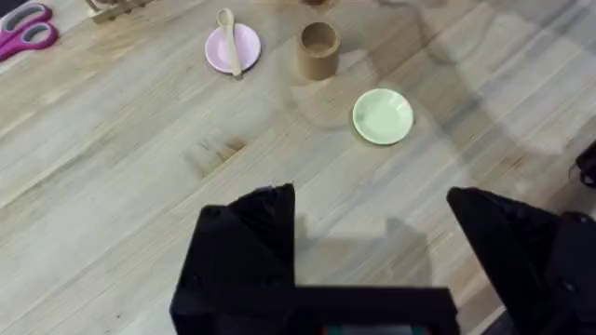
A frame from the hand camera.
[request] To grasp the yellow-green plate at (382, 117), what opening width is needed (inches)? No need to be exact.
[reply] The yellow-green plate at (382, 117): about 3 inches.
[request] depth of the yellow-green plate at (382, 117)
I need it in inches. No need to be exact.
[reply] It's about 18 inches away.
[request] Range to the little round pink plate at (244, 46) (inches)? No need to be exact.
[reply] Close to 19 inches.
